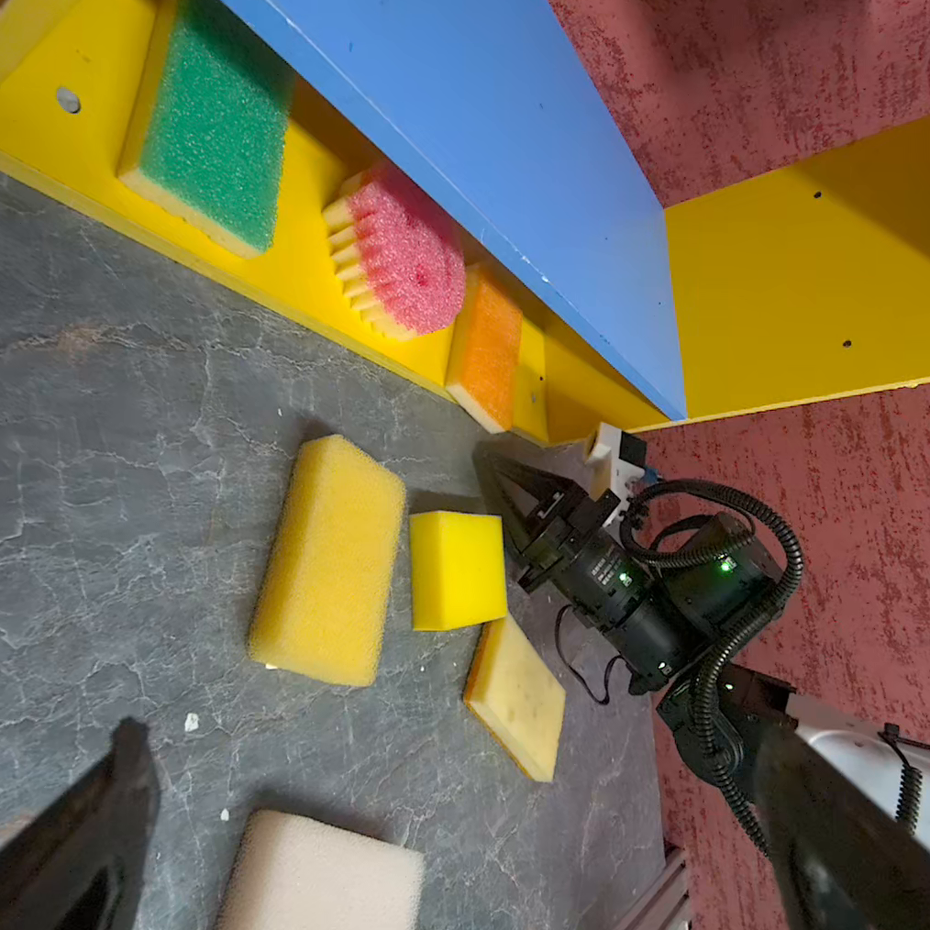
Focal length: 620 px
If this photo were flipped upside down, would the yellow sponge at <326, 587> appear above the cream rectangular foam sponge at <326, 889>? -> No
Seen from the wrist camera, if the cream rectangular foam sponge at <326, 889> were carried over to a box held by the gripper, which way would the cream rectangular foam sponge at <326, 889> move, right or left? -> Right
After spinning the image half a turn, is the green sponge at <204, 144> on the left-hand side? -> No
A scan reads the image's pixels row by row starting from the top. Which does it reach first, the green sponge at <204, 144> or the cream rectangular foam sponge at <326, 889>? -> The green sponge
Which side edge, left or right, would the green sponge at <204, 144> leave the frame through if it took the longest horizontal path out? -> Right
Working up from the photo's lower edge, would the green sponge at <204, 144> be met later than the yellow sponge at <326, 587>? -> Yes
